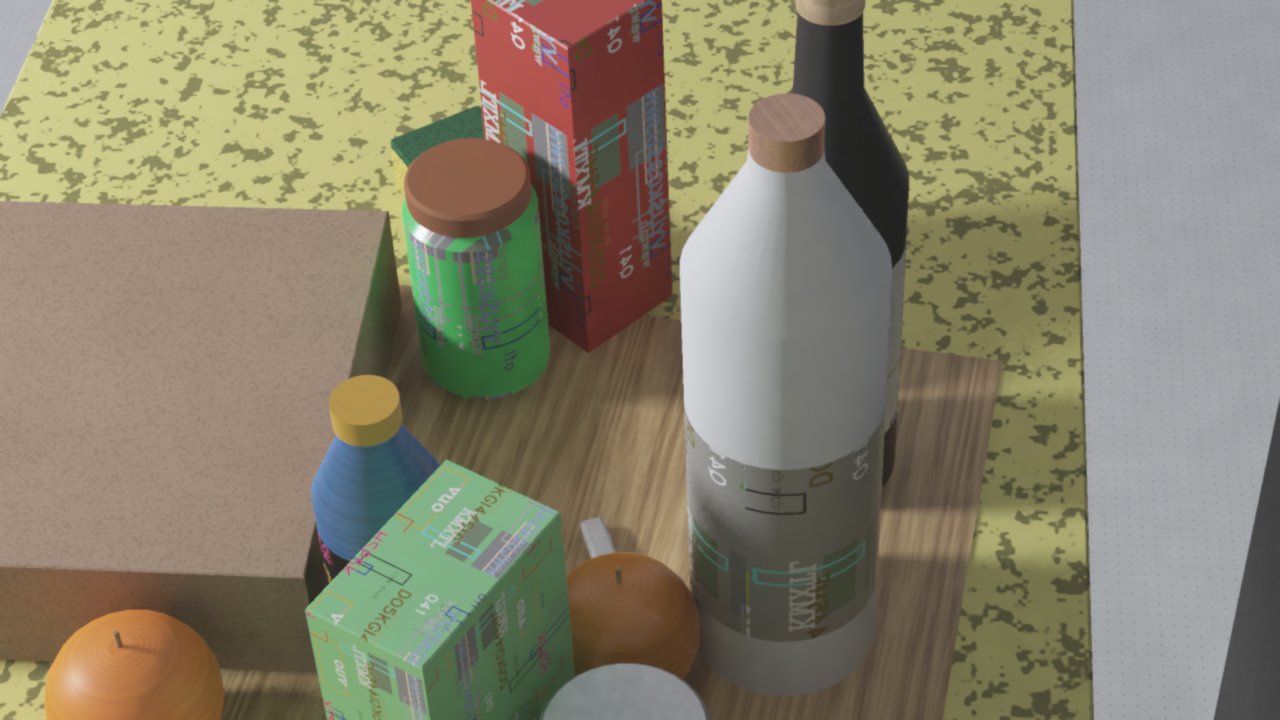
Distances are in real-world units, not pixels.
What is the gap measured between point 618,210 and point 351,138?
0.250 meters

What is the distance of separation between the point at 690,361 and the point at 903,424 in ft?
0.875

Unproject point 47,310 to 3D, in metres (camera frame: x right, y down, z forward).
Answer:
(-0.302, -0.025, 1.272)

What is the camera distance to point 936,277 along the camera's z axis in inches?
53.97

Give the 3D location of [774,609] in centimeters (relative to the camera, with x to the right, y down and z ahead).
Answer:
(6.1, 11.2, 112.5)

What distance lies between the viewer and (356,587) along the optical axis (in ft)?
3.315

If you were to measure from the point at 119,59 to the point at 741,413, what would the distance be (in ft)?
2.126

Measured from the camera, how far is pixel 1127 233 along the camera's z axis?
2.715m

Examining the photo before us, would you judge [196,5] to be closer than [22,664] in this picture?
No

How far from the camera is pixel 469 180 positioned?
124.1 cm

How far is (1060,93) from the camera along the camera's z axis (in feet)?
4.860

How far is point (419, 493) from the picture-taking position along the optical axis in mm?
1046

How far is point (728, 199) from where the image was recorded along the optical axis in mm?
1008

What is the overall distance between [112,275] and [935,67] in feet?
1.692

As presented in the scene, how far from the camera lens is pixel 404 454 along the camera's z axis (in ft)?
3.527

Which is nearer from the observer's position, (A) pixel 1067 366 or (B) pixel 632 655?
(B) pixel 632 655

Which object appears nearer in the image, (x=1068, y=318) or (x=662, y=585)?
(x=662, y=585)

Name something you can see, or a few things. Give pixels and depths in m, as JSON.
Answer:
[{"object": "plug", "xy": [597, 537], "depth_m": 1.231}, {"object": "jar", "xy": [476, 268], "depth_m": 1.241}]
